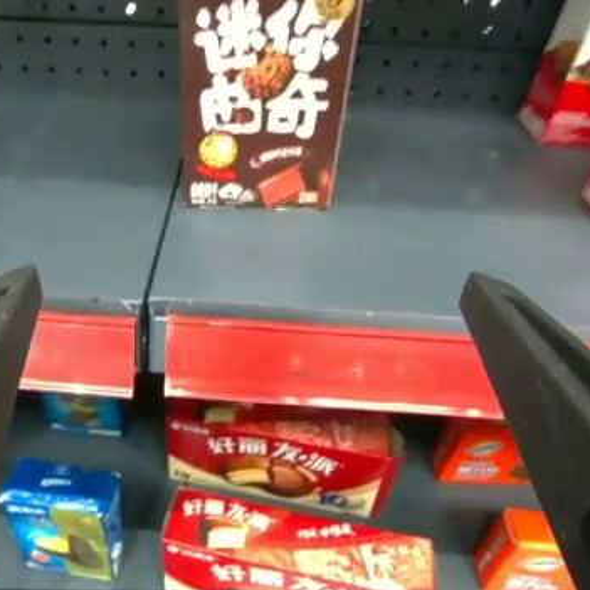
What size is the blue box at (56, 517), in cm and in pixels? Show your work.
Physical span ≈ 11.0 cm
Endpoints: (3, 508), (119, 528)
Apparent span = √((119 − 3)² + (528 − 508)²) = 118 px
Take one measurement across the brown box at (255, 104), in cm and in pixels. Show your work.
Physical span ≈ 9.6 cm
Endpoints: (182, 104), (345, 104)
Apparent span = 345 − 182 = 163 px
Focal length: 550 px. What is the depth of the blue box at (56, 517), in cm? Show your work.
Depth = focal length × physical span / apparent span = 550 × 11.0 / 118 = 51.3 cm
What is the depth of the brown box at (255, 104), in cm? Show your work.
Depth = focal length × physical span / apparent span = 550 × 9.6 / 163 = 32.4 cm
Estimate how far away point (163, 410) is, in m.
0.710
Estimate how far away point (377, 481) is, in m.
0.586
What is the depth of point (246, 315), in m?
0.286
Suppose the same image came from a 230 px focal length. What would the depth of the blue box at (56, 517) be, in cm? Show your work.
Depth = focal length × physical span / apparent span = 230 × 11.0 / 118 = 21.4 cm
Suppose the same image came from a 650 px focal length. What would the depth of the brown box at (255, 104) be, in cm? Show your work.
Depth = focal length × physical span / apparent span = 650 × 9.6 / 163 = 38.3 cm
